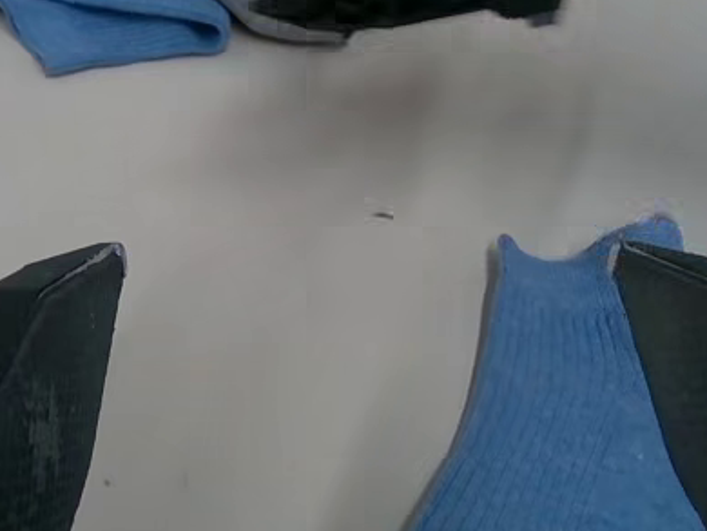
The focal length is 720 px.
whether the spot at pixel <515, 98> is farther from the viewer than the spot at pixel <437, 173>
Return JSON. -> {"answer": true}
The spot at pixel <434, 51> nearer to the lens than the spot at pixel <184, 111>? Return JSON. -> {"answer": false}
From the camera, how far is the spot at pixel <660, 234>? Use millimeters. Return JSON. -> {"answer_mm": 264}
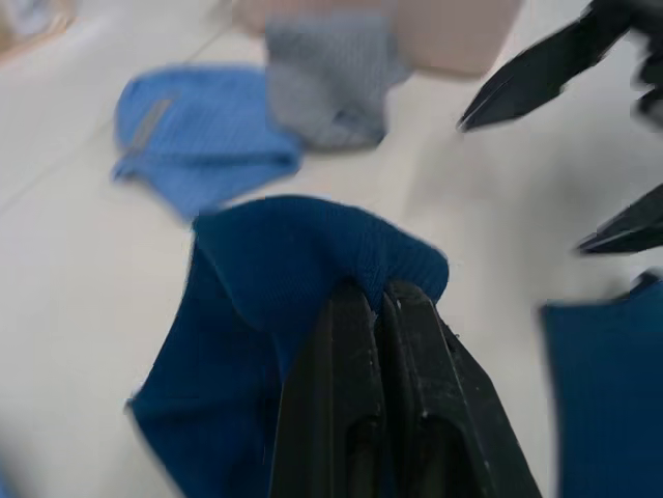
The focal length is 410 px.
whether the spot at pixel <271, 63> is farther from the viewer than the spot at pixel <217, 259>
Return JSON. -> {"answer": true}
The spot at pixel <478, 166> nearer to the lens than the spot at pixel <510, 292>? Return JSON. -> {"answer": false}
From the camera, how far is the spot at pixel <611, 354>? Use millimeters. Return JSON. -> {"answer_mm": 171}
